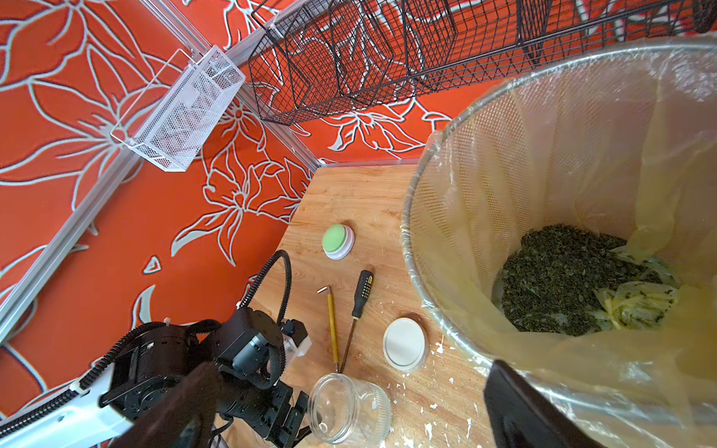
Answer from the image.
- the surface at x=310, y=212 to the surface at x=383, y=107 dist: 376 millimeters.
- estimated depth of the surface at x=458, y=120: 289 millimeters.
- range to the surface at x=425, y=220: 284 millimeters.
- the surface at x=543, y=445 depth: 73 millimeters.
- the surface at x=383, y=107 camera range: 630 millimeters.
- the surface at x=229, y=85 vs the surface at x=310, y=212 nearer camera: The surface at x=229, y=85.
